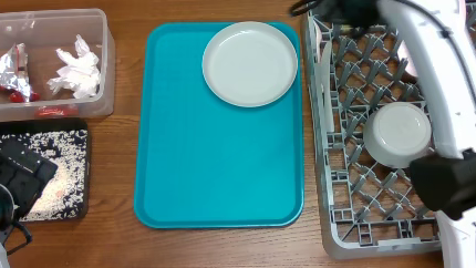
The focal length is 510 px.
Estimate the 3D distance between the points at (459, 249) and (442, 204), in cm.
10.1
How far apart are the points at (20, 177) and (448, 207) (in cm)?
48.5
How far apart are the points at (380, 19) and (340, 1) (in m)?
0.060
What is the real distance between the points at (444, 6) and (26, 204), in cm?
50.2
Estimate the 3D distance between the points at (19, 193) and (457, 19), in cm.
51.2
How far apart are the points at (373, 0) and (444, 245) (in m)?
0.321
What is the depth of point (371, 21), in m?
0.669
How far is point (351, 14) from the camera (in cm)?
66.1
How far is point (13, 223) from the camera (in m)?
0.574
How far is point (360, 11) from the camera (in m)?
0.637
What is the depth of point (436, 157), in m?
0.563
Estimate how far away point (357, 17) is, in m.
0.665
